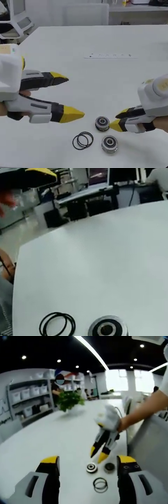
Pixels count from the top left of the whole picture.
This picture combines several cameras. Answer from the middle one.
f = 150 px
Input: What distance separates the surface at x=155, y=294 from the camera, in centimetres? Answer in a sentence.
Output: The distance from the camera to the surface at x=155, y=294 is 18 centimetres.
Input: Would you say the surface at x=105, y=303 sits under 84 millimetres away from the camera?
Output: Nope
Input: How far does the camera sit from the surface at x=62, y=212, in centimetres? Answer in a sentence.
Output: The surface at x=62, y=212 sits 350 centimetres from the camera.
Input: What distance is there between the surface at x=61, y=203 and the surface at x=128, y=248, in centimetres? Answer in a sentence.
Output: The surface at x=61, y=203 and the surface at x=128, y=248 are 45 centimetres apart.
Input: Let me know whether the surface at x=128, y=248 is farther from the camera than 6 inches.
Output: Yep
